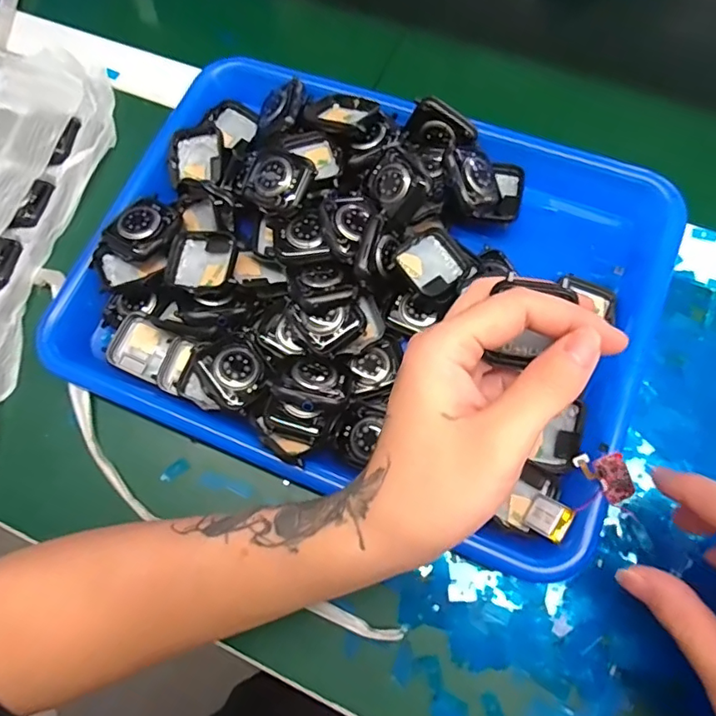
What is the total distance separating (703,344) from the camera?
1.028 ft

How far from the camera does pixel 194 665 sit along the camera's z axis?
0.945 m

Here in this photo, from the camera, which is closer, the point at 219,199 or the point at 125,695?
the point at 219,199

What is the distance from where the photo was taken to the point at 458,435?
18.9 centimetres

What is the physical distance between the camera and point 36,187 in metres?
0.364

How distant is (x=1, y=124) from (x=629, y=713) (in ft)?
1.776

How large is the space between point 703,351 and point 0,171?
1.580ft

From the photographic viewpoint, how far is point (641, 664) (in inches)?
10.41

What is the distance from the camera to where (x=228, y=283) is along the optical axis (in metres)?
0.306

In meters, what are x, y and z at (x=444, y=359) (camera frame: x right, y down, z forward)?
(0.034, 0.000, 0.204)

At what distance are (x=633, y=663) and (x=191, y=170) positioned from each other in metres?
0.389

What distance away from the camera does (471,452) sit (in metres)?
0.186

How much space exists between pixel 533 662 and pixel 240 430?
0.194m

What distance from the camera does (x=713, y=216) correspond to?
5.385ft

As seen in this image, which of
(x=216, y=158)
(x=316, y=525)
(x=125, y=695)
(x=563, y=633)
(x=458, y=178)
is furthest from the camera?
(x=125, y=695)

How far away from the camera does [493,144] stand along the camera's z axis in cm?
32.8

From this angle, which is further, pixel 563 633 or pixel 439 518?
pixel 563 633

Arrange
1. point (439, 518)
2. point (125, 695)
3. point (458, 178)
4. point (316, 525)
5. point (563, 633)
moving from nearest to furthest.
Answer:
1. point (439, 518)
2. point (316, 525)
3. point (563, 633)
4. point (458, 178)
5. point (125, 695)

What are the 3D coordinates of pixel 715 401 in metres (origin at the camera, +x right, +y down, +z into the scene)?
(0.206, 0.025, 0.302)

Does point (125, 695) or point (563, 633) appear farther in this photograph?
point (125, 695)

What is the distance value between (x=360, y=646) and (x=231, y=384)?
154mm

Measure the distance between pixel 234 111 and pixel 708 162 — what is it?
5.738ft

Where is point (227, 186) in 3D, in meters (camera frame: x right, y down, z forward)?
(-0.084, -0.111, 0.339)
